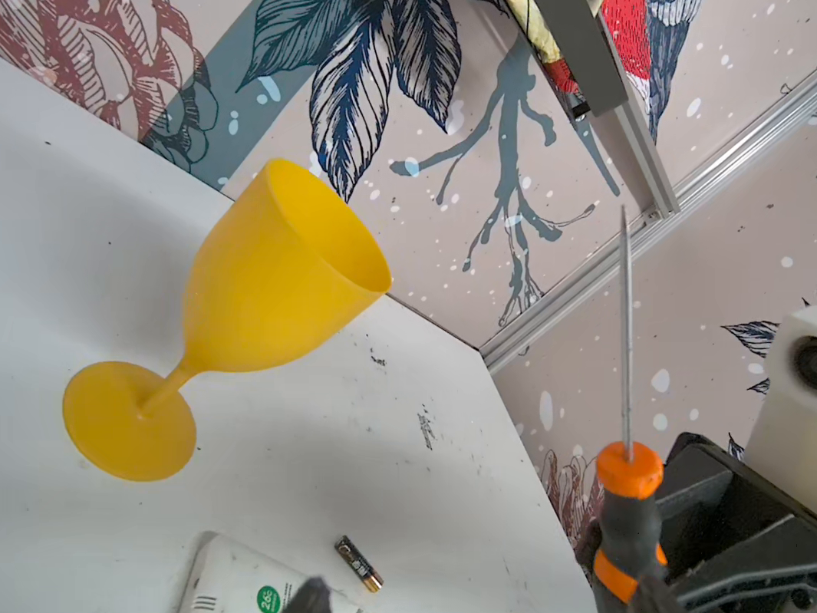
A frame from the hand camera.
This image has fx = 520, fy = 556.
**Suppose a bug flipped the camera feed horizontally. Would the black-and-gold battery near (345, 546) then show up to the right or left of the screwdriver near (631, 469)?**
right

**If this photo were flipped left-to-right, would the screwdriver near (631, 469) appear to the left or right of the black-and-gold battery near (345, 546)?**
left

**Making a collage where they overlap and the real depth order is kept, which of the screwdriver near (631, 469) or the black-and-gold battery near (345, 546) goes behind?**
the black-and-gold battery

